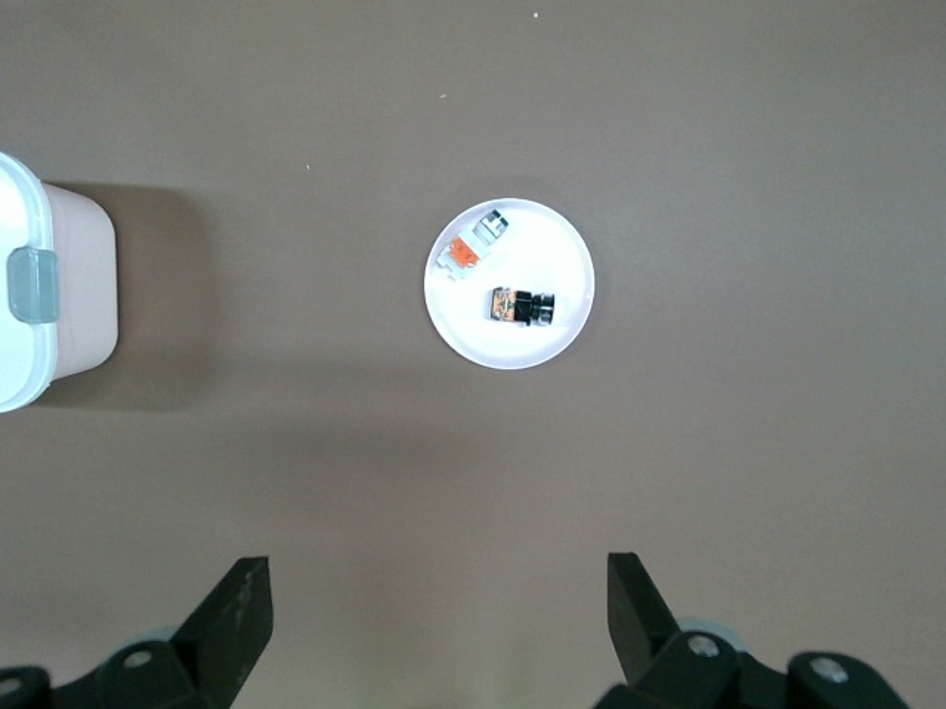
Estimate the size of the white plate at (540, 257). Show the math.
Real size: about 18.4 cm
Opposite edges: (509, 198), (509, 368)
Size in the image = 368 - 198 = 170 px
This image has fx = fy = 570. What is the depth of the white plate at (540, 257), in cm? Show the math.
Distance = focal length * real size / size in the image = 570 * 18.4 / 170 = 61.7 cm
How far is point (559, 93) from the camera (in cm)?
60.8
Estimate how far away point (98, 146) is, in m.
0.634
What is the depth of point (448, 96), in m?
0.613
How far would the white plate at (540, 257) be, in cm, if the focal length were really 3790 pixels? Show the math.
Distance = focal length * real size / size in the image = 3790 * 18.4 / 170 = 410.2 cm
